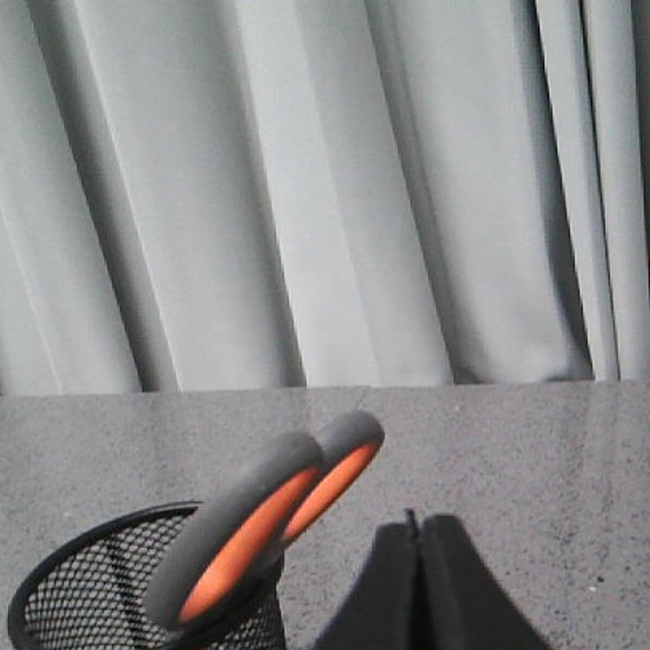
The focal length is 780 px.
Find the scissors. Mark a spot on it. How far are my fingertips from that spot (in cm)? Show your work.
Where the fingertips would meet: pixel (425, 579), depth: about 11.7 cm
Scissors: pixel (299, 471), depth: about 18.2 cm
Ahead = object depth - fingertip depth = 18.2 - 11.7 = 6.5 cm
Right of the fingertips: about -2.9 cm
Down from the fingertips: about -0.7 cm
Total distance = sqrt(ahead^2 + right^2 + down^2) = sqrt(6.5^2 + (-2.9)^2 + (-0.7)^2) = 7.2 cm
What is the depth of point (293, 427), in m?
0.600
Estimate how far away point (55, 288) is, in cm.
68.2
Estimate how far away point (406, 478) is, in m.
0.507
